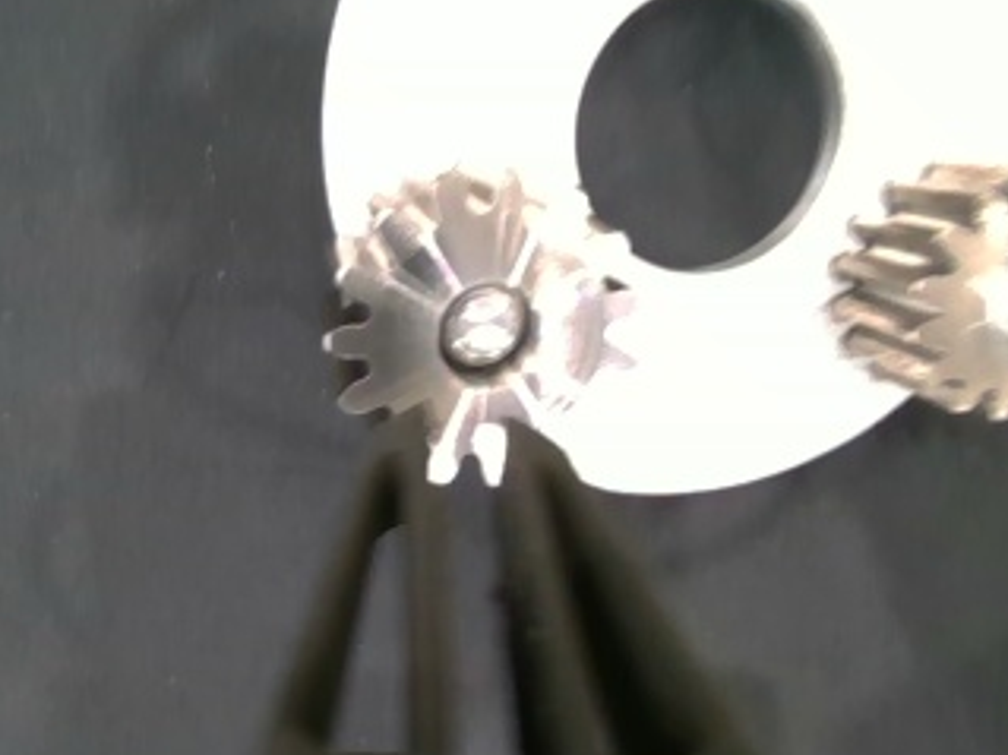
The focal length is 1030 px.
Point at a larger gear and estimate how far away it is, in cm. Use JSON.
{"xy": [987, 279], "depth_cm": 17.0}
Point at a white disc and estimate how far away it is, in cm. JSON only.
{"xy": [488, 4], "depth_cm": 17.6}
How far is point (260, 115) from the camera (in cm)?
18.2
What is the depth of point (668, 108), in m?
0.190
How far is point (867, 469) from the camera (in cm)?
22.1
